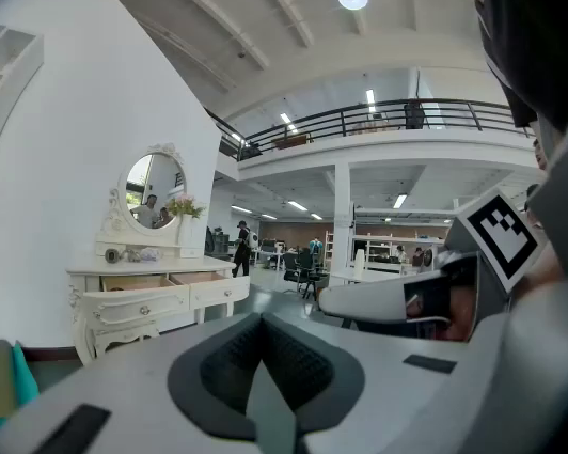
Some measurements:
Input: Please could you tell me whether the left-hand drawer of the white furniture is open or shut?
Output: The left-hand drawer is open.
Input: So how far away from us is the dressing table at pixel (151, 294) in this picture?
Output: About 1.4 ft.
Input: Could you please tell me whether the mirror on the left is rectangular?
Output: No, it's oval.
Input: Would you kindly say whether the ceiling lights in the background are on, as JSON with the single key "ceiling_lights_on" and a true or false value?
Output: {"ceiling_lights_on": true}
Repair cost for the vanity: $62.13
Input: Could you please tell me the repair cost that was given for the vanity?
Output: $62.13
